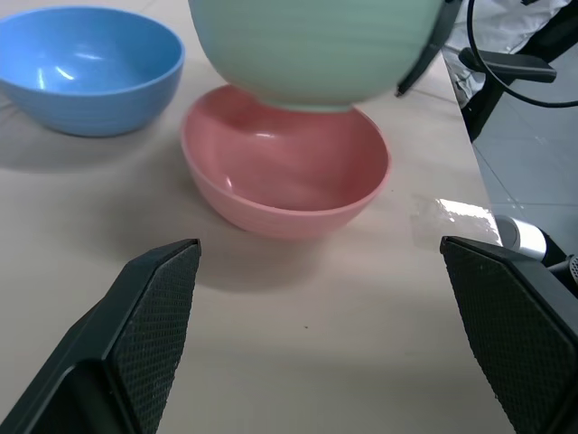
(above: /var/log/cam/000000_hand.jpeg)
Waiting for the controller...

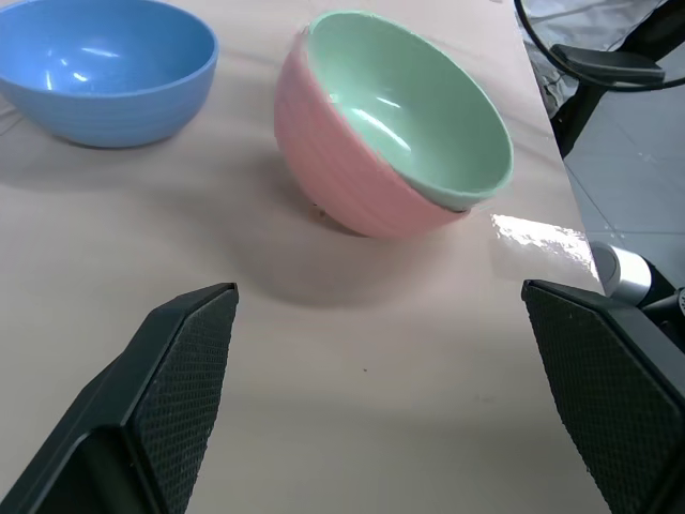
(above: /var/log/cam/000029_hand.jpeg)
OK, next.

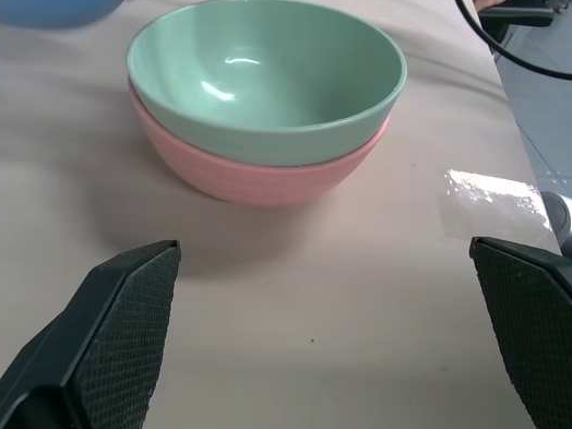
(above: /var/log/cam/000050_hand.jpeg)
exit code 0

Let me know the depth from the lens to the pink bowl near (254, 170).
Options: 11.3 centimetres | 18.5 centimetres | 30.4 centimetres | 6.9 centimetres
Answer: 18.5 centimetres
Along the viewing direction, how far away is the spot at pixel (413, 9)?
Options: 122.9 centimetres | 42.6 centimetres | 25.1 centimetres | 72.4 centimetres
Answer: 42.6 centimetres
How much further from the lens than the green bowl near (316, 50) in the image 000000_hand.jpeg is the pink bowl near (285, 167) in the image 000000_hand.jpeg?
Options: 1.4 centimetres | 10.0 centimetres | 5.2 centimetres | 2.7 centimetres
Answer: 10.0 centimetres
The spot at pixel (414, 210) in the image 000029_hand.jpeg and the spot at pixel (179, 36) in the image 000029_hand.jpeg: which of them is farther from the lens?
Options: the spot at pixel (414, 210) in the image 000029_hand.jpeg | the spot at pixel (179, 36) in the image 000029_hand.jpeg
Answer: the spot at pixel (179, 36) in the image 000029_hand.jpeg
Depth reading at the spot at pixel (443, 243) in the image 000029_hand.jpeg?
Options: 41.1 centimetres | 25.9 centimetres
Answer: 25.9 centimetres
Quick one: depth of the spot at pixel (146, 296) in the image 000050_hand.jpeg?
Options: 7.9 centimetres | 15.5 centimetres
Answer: 7.9 centimetres
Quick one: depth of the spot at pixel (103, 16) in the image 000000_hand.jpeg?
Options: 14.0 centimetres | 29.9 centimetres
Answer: 29.9 centimetres
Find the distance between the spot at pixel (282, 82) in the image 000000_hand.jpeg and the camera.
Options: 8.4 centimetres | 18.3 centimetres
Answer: 18.3 centimetres
